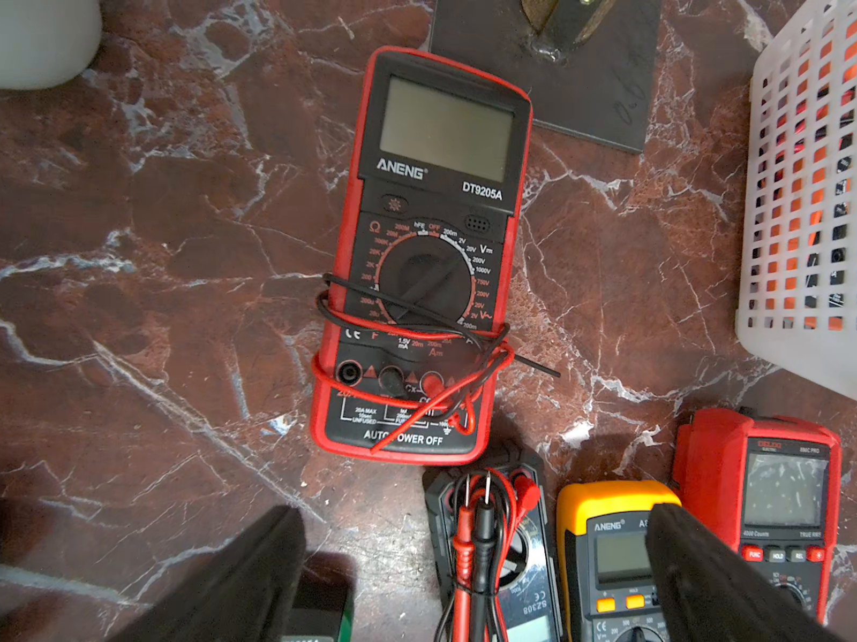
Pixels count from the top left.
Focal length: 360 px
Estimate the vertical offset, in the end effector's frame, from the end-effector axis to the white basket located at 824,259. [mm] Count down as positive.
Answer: -31
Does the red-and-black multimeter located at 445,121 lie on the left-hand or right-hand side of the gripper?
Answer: left
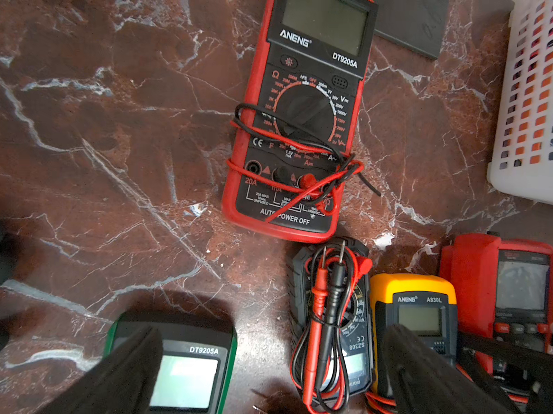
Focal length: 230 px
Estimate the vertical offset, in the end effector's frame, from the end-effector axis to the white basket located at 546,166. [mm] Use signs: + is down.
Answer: -31
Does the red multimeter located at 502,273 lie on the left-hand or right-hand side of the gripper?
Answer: right
